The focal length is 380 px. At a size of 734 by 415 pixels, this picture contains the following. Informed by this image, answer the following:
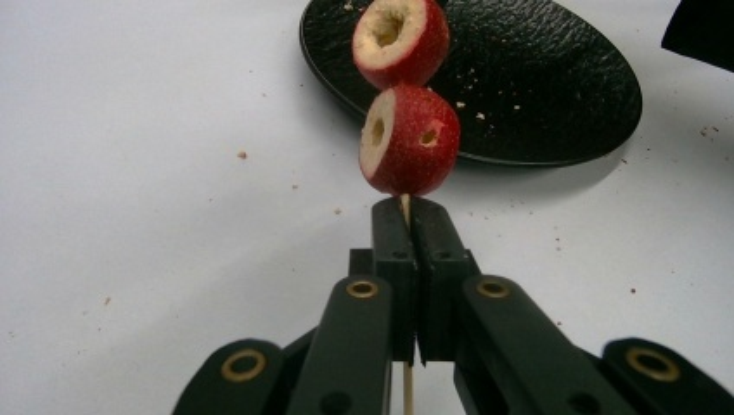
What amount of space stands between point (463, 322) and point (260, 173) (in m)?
0.13

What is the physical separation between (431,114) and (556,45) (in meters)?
0.22

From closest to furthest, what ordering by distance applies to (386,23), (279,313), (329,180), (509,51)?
1. (386,23)
2. (279,313)
3. (329,180)
4. (509,51)

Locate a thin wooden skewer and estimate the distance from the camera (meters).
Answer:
(404, 204), 0.101 meters

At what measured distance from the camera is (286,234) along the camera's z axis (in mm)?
160

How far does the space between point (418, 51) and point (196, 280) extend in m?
0.11

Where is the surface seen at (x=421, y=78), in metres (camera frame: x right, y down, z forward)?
(0.015, -0.037, 0.106)

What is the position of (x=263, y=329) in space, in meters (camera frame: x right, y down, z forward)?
(-0.037, 0.044, 0.136)

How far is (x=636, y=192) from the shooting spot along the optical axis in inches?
7.91

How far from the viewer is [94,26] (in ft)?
0.76

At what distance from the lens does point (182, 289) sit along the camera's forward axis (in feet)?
0.46

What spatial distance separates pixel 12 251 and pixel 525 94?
10.24 inches

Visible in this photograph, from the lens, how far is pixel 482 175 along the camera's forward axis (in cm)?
19.5

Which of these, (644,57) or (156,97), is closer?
(156,97)

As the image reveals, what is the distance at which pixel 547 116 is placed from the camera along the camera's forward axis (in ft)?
0.70

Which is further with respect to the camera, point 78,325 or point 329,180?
point 329,180

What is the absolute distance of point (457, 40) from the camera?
25.7 centimetres

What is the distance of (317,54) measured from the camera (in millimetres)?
205
